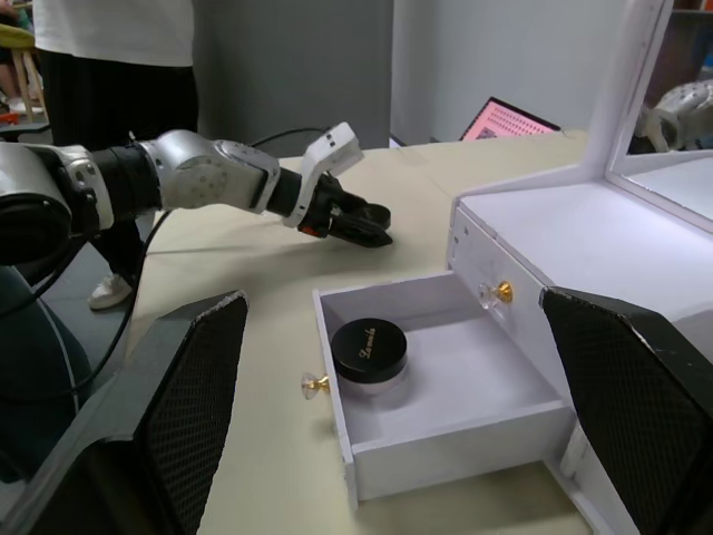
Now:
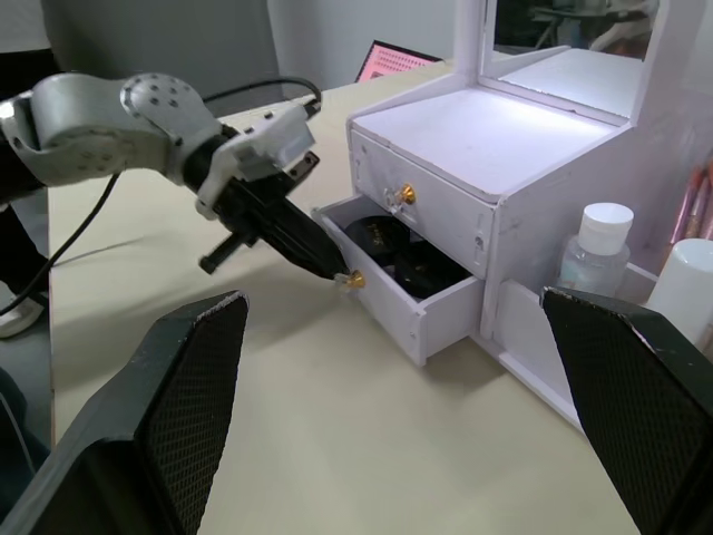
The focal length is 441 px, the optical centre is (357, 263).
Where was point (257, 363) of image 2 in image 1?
[309, 429]
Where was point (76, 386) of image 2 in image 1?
hidden
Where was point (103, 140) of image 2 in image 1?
[214, 179]
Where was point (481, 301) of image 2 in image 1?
[566, 431]
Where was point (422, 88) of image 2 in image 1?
[541, 176]
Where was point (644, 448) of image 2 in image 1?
on the gripper
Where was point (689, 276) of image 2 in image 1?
out of view
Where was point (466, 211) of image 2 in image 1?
hidden
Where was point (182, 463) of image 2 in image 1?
on the gripper
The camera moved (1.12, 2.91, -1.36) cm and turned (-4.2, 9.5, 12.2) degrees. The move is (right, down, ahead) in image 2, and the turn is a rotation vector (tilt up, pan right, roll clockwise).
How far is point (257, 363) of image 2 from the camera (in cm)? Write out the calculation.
Match in image 1: (309, 429)
Lens distortion: small
Without the rotation = (309, 429) rotated by (4.2, -9.5, -12.2) degrees = (269, 411)
Parallax in y = 411 - 363 = 48 px
Pixels from centre = 411 - 263 = 148 px
Depth = (focal length * move down - pixels from centre * move ahead) / parallax = (441 * 2.91 - 148 * (-1.36)) / 48 = (1283.31 - (-201.28)) / 48 = 1484.59 / 48 = 30.9 cm
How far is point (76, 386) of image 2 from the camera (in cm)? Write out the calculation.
Match in image 1: hidden, so can't triangulate
Depth: about 30.5 cm
